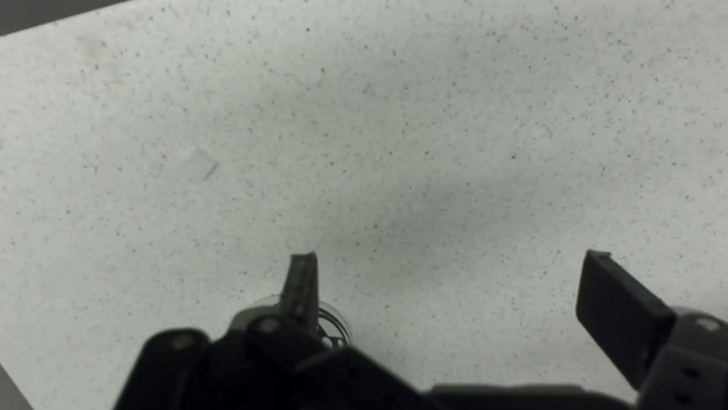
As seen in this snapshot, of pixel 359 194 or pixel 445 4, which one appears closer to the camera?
pixel 445 4

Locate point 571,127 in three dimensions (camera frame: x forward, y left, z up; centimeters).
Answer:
(27.6, -11.3, 4.3)

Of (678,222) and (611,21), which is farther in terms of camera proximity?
(678,222)

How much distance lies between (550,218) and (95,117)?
270mm

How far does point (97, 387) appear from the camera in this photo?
363 millimetres

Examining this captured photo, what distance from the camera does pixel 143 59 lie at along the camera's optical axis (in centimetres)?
26.1

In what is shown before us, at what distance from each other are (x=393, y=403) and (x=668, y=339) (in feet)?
0.235

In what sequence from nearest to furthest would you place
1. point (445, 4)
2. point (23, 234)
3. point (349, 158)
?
point (445, 4) → point (349, 158) → point (23, 234)

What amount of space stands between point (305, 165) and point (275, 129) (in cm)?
2.7

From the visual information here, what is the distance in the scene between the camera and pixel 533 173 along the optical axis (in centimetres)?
28.9

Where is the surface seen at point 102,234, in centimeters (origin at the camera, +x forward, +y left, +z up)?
(30.8, 16.4, -1.9)

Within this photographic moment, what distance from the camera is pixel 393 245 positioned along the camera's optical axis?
311 millimetres

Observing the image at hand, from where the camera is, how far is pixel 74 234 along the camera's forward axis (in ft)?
1.008

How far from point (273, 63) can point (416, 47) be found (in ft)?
0.247

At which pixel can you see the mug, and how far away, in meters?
(336, 331), 0.316 meters

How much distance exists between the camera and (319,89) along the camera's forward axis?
269mm

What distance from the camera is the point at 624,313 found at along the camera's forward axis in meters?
0.136

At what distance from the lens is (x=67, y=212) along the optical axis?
0.301m
